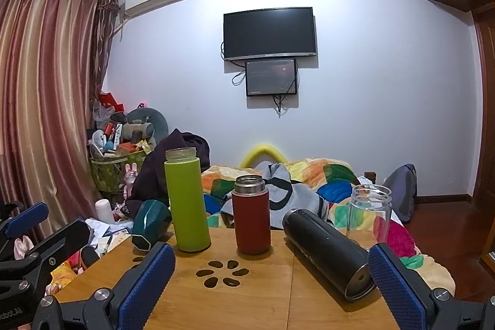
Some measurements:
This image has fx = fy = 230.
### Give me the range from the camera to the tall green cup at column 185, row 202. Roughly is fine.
roughly 37 centimetres

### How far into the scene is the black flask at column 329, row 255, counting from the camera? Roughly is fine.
roughly 28 centimetres

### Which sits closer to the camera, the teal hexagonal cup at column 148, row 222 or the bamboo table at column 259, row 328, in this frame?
the bamboo table

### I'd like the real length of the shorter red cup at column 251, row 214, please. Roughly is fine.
roughly 14 centimetres

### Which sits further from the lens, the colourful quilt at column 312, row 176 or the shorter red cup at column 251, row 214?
the colourful quilt

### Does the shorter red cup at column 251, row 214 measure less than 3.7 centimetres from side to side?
no

